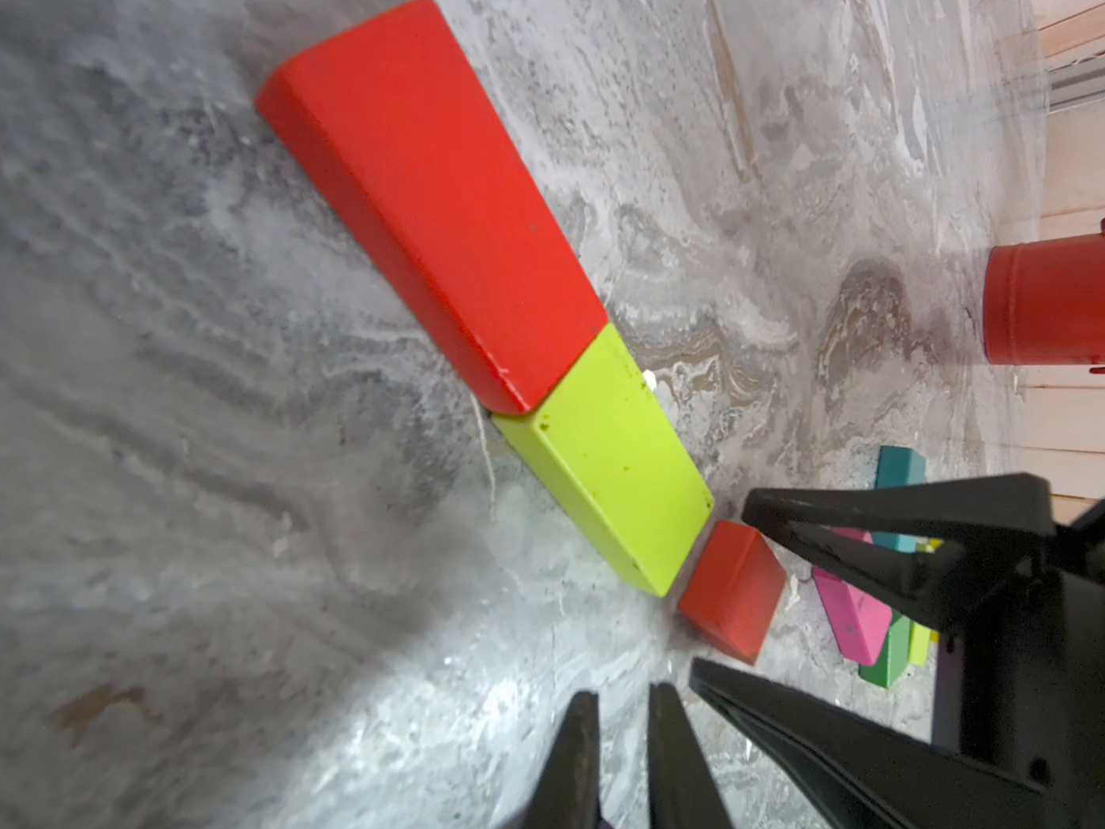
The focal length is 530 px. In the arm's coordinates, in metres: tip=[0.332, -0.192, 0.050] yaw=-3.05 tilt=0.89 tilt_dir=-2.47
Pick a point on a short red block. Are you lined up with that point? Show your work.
Short red block: at (378, 108)
Going straight down, the gripper lands at: (516, 645)
Gap right in the picture ≈ -0.036 m
Gap up in the picture ≈ 0.093 m
Picture right, in the arm's axes = (cos(yaw), sin(yaw)) = (cos(-3.05), sin(-3.05)) = (-0.996, -0.091)
Picture up, in the arm's axes = (-sin(yaw), cos(yaw)) = (0.091, -0.996)
Move = gap right * picture right + gap up * picture up = -0.036 * (-0.996, -0.091) + 0.093 * (0.091, -0.996) = (0.044, -0.089) m
Goal = tip + move = (0.332, -0.192) + (0.044, -0.089) = (0.376, -0.281) m
Length of the move = sqrt(0.044^2 + (-0.089)^2) = 0.099 m
Lined up (within 0.02 m)? 0.099 >= 0.02, so no
